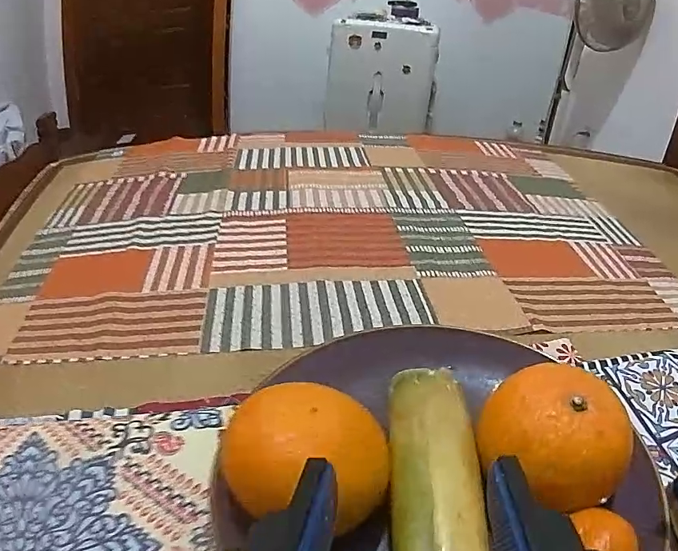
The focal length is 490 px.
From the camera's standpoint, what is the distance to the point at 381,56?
154.7 cm

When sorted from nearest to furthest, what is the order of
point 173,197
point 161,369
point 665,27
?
point 161,369 → point 173,197 → point 665,27

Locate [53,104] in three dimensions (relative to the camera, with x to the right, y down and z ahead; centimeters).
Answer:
(-160.3, -99.1, 228.6)

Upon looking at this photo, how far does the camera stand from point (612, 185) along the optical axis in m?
1.12

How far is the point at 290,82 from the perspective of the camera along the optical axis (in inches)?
75.80

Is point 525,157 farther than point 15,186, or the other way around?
point 525,157

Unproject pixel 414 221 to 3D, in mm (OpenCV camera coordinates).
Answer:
(128, -93, 838)

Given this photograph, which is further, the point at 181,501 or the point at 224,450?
the point at 181,501

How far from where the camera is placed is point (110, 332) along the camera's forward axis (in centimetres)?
57.9

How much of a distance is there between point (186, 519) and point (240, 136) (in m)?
1.11

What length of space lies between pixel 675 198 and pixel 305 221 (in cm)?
102.5

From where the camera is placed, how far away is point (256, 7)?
1736 millimetres

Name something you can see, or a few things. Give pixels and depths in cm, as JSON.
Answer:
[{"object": "quilted bed", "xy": [334, 245], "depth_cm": 75.7}, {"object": "small mandarin", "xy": [607, 536], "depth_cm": 13.5}]

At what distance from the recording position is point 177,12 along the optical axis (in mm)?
2159

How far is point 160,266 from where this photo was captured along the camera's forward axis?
70.3cm

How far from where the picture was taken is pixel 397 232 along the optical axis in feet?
2.62

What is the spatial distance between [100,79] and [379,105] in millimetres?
1641

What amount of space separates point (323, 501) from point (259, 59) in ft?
6.62
